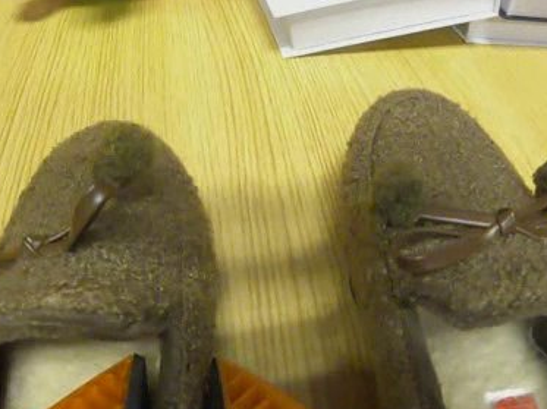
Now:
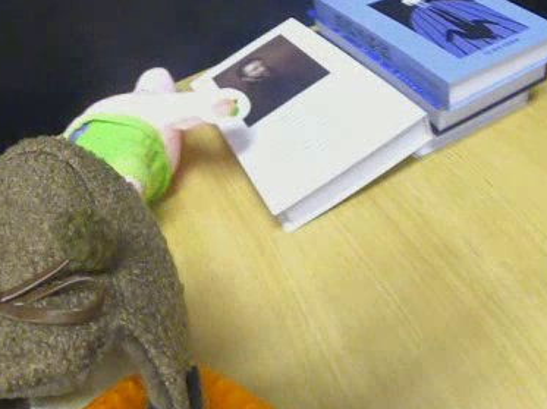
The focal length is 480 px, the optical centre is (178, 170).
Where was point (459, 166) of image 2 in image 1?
[518, 69]
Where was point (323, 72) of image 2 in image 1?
out of view
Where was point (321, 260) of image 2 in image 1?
[313, 100]
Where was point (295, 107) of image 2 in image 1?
out of view
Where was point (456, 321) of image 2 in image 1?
hidden
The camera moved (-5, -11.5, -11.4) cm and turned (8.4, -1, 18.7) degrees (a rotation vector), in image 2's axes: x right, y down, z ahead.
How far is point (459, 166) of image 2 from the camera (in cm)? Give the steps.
Match in image 1: (518, 69)
Lens distortion: too large to triangulate
Depth by eye ≈ 40.2 cm
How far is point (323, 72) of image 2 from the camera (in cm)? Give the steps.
Match in image 1: out of view, so can't triangulate
Depth by eye ≈ 47.5 cm
